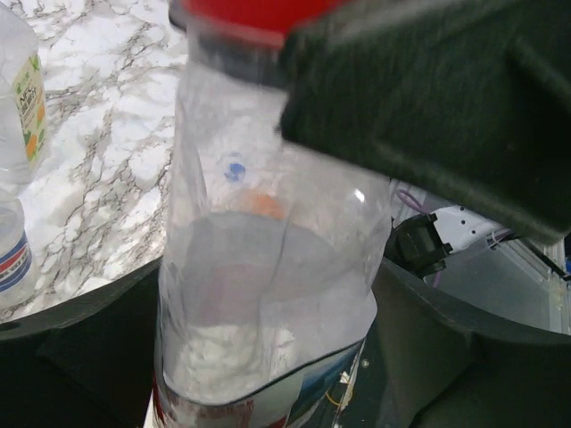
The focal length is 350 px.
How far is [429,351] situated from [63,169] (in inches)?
19.03

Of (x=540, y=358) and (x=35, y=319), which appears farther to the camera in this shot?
(x=35, y=319)

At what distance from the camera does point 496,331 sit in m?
0.070

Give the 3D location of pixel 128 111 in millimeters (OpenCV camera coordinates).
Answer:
(-236, -157, 514)

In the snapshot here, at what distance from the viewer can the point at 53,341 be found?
2.77 inches

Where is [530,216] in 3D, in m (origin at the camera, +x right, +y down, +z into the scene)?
(0.052, 0.000, 0.075)

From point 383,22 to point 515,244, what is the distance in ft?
3.274

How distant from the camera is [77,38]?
523 mm

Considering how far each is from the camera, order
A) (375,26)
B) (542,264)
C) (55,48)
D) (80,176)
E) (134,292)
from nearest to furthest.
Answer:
1. (375,26)
2. (134,292)
3. (80,176)
4. (55,48)
5. (542,264)

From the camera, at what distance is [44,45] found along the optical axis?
19.44 inches

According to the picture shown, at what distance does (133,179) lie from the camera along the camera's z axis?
1.560 ft

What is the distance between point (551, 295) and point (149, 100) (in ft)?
3.261

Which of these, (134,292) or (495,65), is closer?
(495,65)

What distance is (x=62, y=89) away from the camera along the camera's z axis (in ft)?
1.573

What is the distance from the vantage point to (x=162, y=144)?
0.519 metres

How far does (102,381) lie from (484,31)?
0.355 feet

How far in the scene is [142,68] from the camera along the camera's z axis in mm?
558
